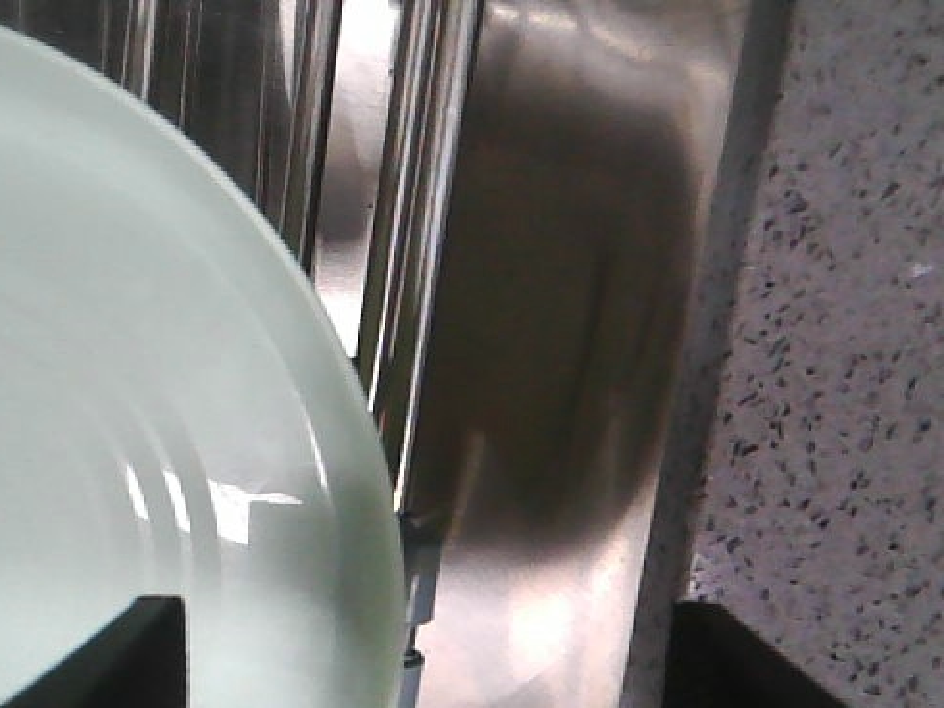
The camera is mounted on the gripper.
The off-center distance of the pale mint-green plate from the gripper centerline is 0.061 m left.
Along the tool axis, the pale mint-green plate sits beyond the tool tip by 0.061 m.
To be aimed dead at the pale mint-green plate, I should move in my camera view up.
